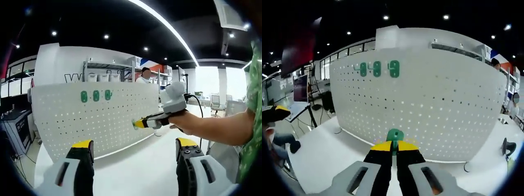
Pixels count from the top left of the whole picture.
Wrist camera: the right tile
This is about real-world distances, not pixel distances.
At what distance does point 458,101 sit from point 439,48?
233.8 cm

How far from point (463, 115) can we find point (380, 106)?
0.796 feet

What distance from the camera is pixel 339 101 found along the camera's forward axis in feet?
1.129

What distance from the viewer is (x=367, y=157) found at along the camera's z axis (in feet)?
0.212

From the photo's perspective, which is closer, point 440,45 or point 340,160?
point 340,160

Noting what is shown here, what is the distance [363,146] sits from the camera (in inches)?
13.29

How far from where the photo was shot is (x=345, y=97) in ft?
1.032

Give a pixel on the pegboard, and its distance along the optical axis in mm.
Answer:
(434, 101), 197 mm

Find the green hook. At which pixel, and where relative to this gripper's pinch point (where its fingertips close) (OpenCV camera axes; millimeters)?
(394, 135), offset (-11, -3, -5)

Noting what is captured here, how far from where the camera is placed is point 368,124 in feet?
1.017

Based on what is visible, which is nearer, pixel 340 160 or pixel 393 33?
pixel 340 160

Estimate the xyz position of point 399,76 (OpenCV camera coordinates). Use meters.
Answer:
(0.013, -0.061, 0.209)

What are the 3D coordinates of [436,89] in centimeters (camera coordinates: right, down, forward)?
(9.9, -2.6, 18.7)

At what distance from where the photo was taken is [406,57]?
0.185 meters

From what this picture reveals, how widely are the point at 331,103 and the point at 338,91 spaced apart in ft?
7.471

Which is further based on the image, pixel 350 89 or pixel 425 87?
pixel 350 89

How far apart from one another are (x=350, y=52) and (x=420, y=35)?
3425 mm

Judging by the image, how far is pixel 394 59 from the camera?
197mm

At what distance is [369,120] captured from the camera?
0.982 ft
